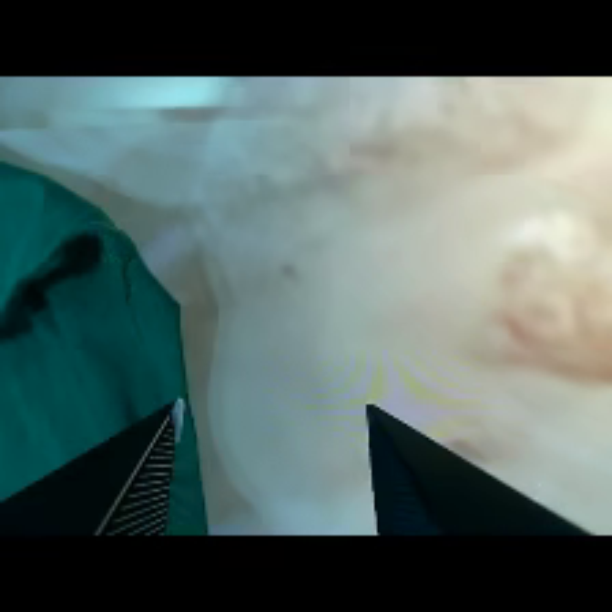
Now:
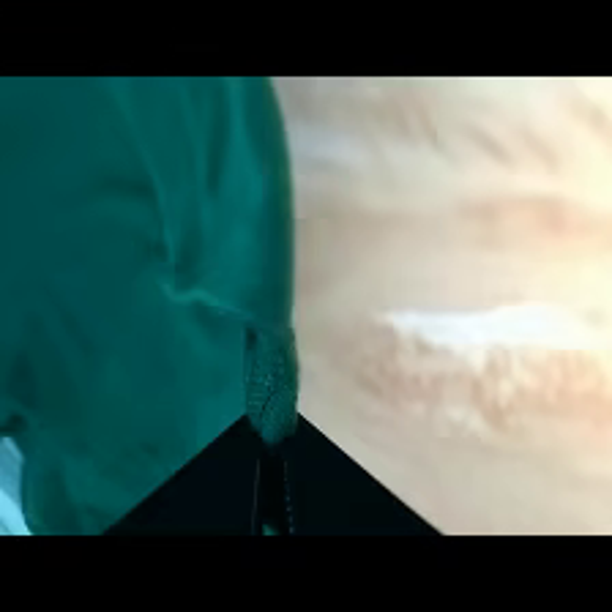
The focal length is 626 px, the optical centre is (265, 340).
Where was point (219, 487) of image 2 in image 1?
on the gripper
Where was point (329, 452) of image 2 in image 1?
on the gripper
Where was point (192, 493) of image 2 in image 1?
on the gripper
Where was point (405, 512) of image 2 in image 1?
on the gripper
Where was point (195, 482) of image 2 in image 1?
on the gripper
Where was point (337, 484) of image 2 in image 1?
on the gripper
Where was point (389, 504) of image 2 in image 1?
on the gripper
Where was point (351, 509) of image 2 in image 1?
on the gripper
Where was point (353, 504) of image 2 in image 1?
on the gripper
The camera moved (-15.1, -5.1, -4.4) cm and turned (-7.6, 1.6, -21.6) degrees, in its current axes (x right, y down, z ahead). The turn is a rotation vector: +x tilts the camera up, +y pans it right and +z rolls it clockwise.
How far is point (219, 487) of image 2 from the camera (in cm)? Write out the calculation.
Match in image 1: it moves with the camera, so can't triangulate
Estimated depth ≈ 11.5 cm
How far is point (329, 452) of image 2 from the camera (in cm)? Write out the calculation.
Match in image 1: it moves with the camera, so can't triangulate
Estimated depth ≈ 14.1 cm
